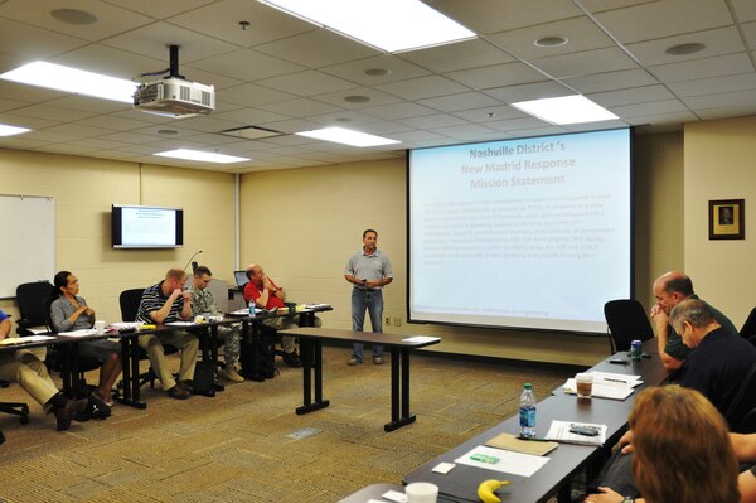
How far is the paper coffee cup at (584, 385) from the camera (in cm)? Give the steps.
Edges: (584, 372), (584, 399)
Actual size across the line of sight ≈ 12.5 cm
Size in the image = 399 - 372 = 27 px
Focal length ≈ 620 px
Distance = focal length * actual size / size in the image = 620 * 12.5 / 27 = 287.0 cm
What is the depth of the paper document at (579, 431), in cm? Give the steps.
Edges: (547, 430), (605, 435)
Actual size across the line of sight ≈ 22.2 cm
Size in the image = sqrt((605 - 547)^2 + (435 - 430)^2) = 58 px
Distance = focal length * actual size / size in the image = 620 * 22.2 / 58 = 237.3 cm
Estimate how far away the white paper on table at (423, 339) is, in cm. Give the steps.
Edges: (402, 339), (440, 339)
Actual size across the line of sight ≈ 31.0 cm
Size in the image = 440 - 402 = 38 px
Distance = focal length * actual size / size in the image = 620 * 31.0 / 38 = 505.8 cm
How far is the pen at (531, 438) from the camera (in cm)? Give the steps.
Edges: (517, 438), (551, 441)
Actual size across the line of sight ≈ 12.6 cm
Size in the image = sqrt((551 - 517)^2 + (441 - 438)^2) = 34 px
Distance = focal length * actual size / size in the image = 620 * 12.6 / 34 = 229.8 cm
